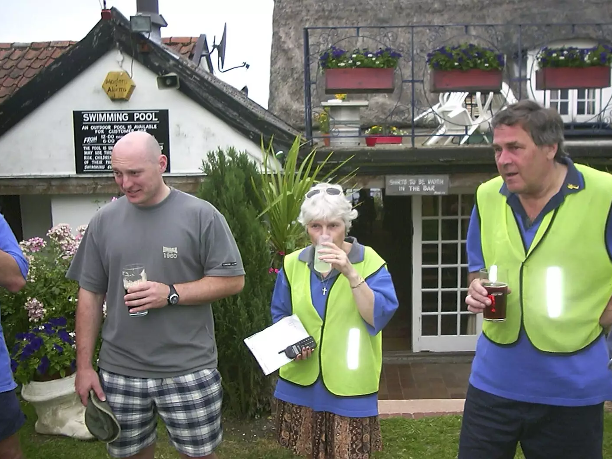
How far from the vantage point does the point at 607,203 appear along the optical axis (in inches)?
85.0

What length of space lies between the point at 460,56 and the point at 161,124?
2.98 meters

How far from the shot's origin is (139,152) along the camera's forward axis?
2.50 metres

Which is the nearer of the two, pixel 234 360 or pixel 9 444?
pixel 9 444

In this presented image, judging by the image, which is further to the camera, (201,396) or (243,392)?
(243,392)

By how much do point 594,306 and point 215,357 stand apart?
5.24ft

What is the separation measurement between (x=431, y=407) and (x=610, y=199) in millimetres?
3044

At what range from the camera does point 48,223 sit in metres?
6.97

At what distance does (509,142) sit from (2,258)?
2050mm

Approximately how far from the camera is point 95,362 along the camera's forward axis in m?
4.15

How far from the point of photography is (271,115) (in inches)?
334

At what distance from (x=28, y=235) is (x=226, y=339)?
12.5ft

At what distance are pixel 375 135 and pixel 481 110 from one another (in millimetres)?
1536

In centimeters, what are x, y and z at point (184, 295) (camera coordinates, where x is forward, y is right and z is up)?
(253, -50, -27)

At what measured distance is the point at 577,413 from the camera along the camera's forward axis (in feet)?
7.37

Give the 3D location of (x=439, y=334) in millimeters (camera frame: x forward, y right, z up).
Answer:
(7672, 1685, -1327)

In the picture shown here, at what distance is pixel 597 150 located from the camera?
614 cm

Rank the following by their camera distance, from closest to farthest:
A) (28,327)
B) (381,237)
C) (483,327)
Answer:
(483,327) < (28,327) < (381,237)

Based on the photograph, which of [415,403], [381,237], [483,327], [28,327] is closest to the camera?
[483,327]

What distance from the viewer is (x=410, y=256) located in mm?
9911

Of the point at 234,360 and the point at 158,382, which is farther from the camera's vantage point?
the point at 234,360

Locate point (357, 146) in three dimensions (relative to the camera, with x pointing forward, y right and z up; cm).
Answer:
(656, 56, 89)

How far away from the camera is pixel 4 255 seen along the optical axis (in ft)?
8.26
